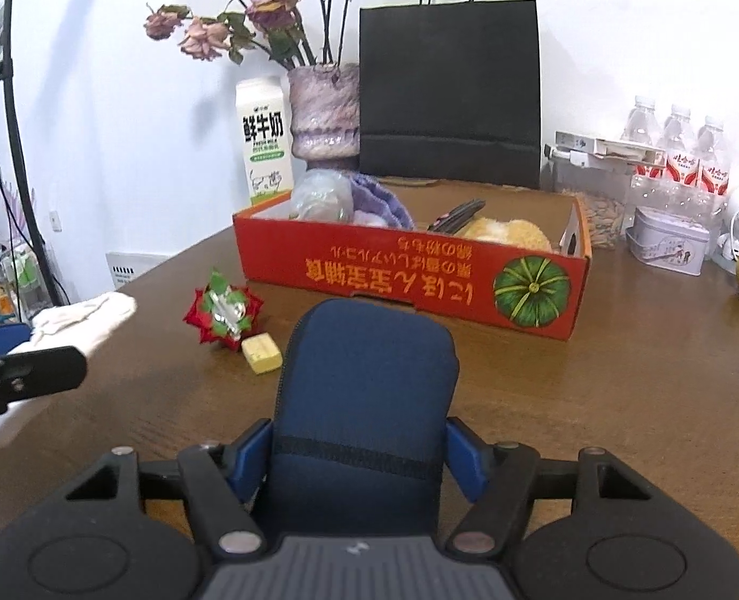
[INFO] the red cardboard box at (412, 281) vs the tin at (668, 241) farther: the tin
[INFO] the small yellow block at (262, 353) depth beyond the dark blue zip pouch at (366, 401): 13.9 centimetres
[INFO] dist the dark blue zip pouch at (366, 401) to the red cardboard box at (412, 281): 20.2 centimetres
[INFO] more distant of the spot at (149, 30) / the spot at (243, 338): the spot at (149, 30)
[INFO] the spot at (614, 304) camera range: 33.3 centimetres
[INFO] the spot at (597, 350) vs the spot at (441, 1) closest: the spot at (597, 350)
